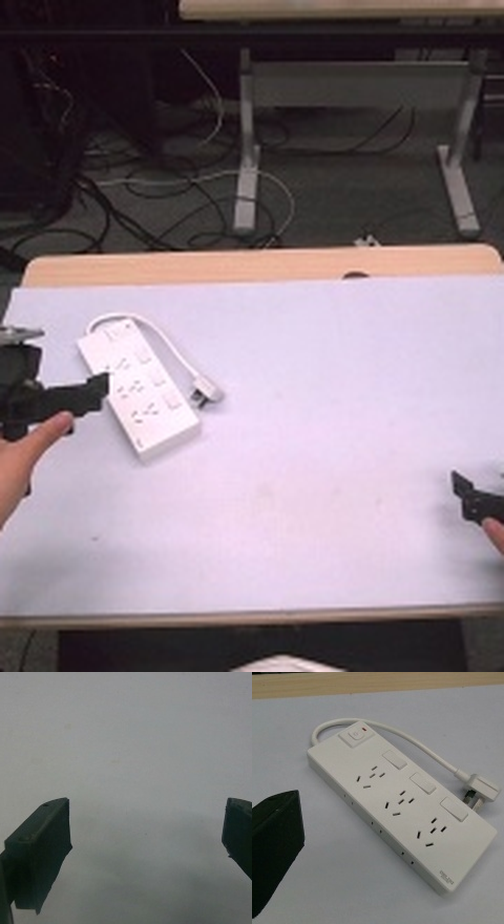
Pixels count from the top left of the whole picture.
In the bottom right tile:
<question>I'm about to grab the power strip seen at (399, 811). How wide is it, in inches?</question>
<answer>3.5 in</answer>
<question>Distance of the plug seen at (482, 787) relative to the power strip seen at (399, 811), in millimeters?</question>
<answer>96 mm</answer>
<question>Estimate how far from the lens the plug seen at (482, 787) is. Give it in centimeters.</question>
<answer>25.0 cm</answer>
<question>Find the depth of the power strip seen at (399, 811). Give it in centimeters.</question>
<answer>23.3 cm</answer>
